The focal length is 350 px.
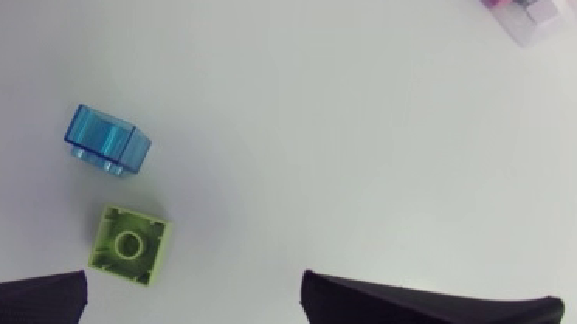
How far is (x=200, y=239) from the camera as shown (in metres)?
0.167

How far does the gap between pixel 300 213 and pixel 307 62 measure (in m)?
0.082

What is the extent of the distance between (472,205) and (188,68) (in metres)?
0.183

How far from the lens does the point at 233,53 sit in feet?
0.616

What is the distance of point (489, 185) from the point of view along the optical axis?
199 millimetres

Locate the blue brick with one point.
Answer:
(106, 138)

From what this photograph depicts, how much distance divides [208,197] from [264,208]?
0.028 meters

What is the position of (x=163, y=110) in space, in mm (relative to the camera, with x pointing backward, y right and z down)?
(-176, -65, -28)

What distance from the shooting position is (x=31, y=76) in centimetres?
16.8

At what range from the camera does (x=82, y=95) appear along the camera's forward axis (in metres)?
0.171

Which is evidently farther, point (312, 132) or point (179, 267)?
point (312, 132)

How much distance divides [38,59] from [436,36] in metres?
0.256

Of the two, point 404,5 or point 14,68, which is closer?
point 14,68

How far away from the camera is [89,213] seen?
160 mm

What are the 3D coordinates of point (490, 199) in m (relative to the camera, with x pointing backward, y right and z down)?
(-0.198, 0.131, 0.020)

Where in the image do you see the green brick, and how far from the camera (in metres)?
(131, 244), 0.149 metres

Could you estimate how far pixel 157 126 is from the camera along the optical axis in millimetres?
174

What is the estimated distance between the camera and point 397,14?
21.0 centimetres

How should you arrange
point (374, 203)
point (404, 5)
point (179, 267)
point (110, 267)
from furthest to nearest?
point (404, 5) > point (374, 203) > point (179, 267) > point (110, 267)
